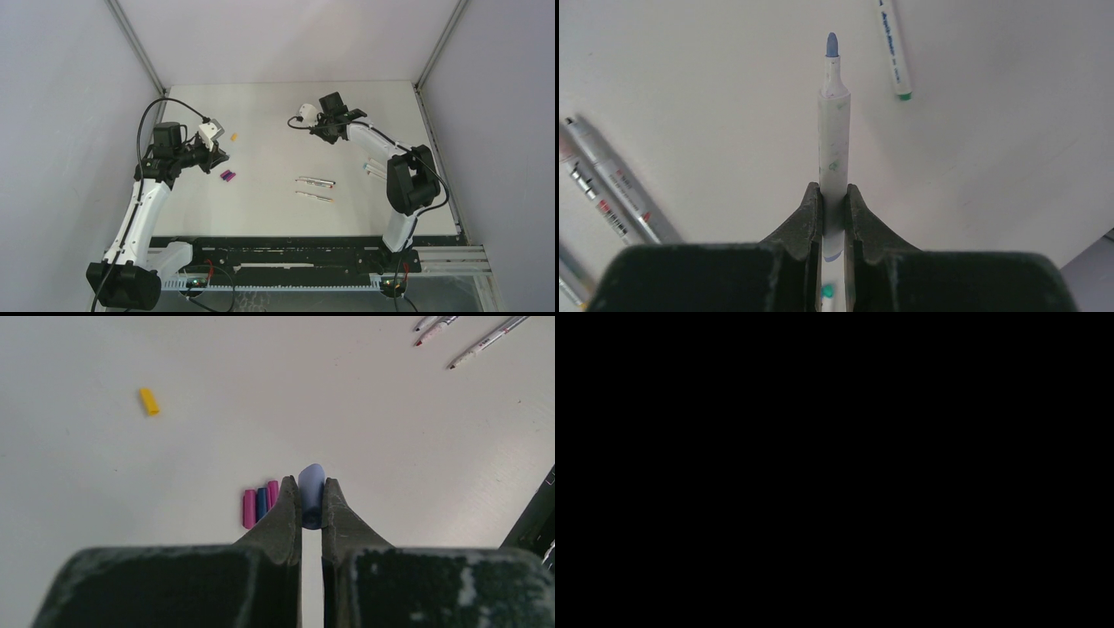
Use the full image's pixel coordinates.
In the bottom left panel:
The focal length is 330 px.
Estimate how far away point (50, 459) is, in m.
0.358
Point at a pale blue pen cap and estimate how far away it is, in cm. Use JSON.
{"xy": [311, 482], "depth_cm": 13.1}
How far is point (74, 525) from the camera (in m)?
0.345
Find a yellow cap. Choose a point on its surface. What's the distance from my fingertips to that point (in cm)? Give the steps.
Where the fingertips would meet: pixel (314, 485), depth ≈ 14.9 cm
Yellow cap: pixel (149, 401), depth ≈ 36.3 cm
Forward = object depth − fingertip depth = 36.3 − 14.9 = 21.4 cm
Right of the fingertips ≈ -18.7 cm
Down from the fingertips ≈ -6.7 cm
Total distance = √(forward² + right² + down²) = √(21.4² + (-18.7)² + (-6.7)²) = 29.2 cm
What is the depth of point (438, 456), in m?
0.361
